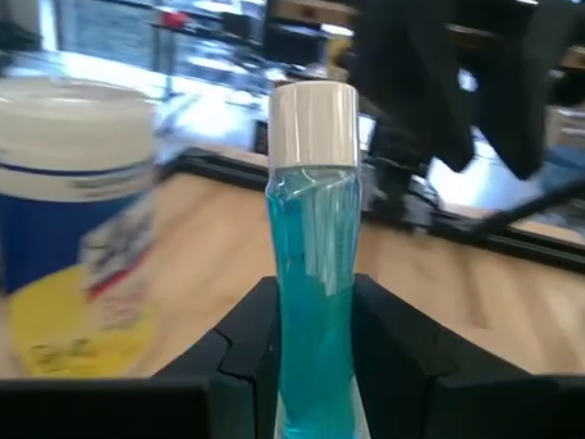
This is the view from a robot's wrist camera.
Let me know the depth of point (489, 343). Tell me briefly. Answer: About 447 millimetres from the camera.
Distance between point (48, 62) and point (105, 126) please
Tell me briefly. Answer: Close to 5126 millimetres.
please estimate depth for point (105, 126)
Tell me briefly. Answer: Around 230 millimetres.
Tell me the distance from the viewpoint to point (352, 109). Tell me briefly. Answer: 99 millimetres from the camera.
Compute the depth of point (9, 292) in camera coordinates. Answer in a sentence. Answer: I'd say 264 millimetres.
